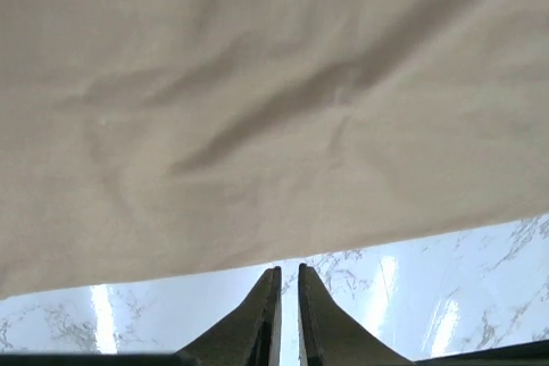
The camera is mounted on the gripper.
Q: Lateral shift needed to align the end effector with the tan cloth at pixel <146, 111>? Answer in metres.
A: Probably 0.071 metres to the left.
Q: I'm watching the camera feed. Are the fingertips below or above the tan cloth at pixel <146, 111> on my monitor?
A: The fingertips appear below the tan cloth at pixel <146, 111> in the picture.
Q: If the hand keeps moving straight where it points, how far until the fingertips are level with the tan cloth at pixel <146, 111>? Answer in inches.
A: 4.0 inches along the approach axis.
